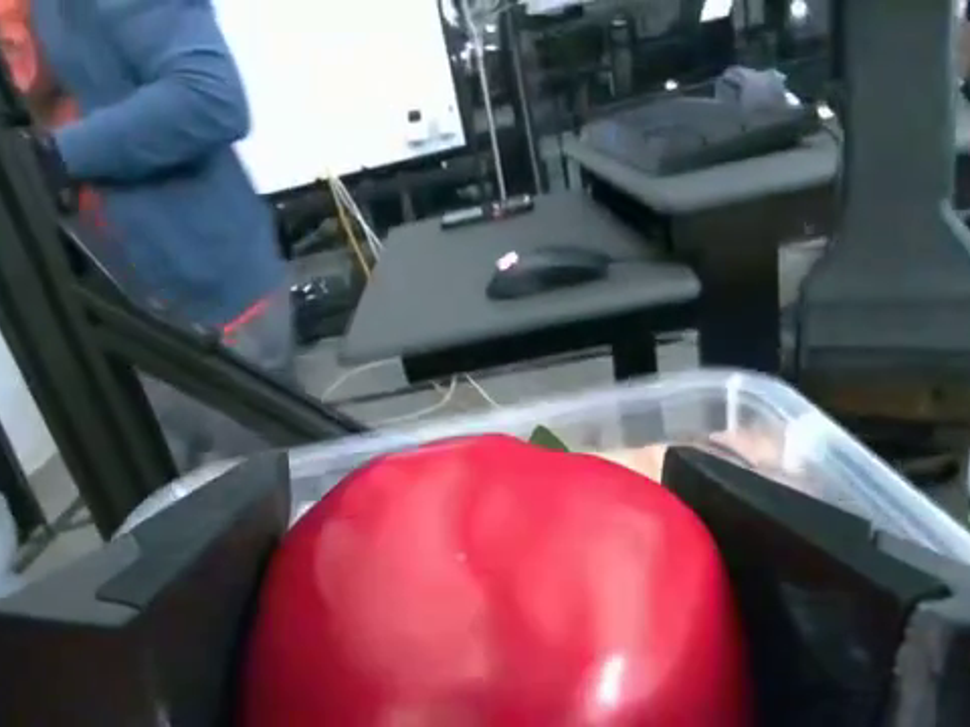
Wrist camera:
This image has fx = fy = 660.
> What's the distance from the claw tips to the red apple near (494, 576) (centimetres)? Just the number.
4
